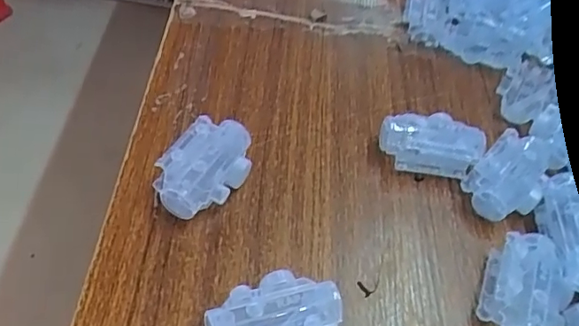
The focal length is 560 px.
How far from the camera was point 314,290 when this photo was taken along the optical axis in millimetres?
297

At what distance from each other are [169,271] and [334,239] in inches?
3.95

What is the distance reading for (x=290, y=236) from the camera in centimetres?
34.2

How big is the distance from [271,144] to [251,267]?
0.308 ft

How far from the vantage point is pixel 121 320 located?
11.64 inches

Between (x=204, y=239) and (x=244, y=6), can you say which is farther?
(x=244, y=6)

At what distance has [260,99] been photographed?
409mm

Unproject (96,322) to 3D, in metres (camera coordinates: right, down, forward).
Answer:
(-0.101, 0.083, 0.292)

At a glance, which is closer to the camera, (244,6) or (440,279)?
(440,279)

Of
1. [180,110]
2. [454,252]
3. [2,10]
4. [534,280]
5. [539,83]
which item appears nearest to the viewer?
[534,280]

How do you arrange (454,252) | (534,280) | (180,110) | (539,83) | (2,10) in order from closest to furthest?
(534,280)
(454,252)
(180,110)
(539,83)
(2,10)

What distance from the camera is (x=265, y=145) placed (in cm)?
38.4

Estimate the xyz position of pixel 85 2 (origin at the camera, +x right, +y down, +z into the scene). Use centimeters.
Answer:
(-52.1, -41.0, 143.1)

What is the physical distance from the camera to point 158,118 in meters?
0.385

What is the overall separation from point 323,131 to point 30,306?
86.9cm

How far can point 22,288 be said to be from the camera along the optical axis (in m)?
1.036

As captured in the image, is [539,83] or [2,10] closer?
[539,83]

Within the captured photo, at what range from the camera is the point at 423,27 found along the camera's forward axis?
18.62 inches

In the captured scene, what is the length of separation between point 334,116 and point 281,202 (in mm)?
87

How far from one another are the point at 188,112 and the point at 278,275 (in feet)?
0.488

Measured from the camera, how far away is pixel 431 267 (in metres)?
0.341

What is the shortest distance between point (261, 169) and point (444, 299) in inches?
5.51

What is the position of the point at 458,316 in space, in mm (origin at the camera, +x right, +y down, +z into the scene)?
(98, 89, 324)
